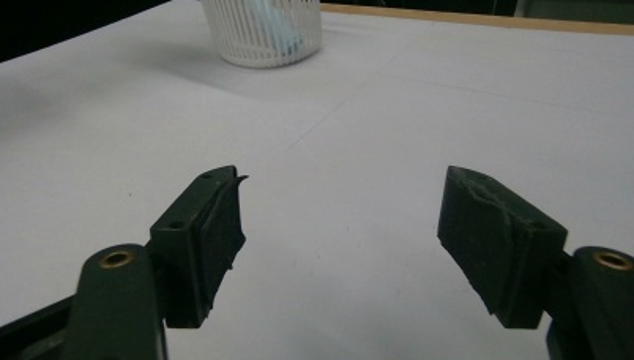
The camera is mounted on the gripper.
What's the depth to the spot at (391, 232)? Roughly 182 millimeters from the viewpoint.
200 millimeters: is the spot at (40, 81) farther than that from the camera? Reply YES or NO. YES
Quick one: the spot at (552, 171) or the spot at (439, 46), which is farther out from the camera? the spot at (439, 46)
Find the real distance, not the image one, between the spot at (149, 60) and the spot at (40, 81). It's about 130 millimeters.
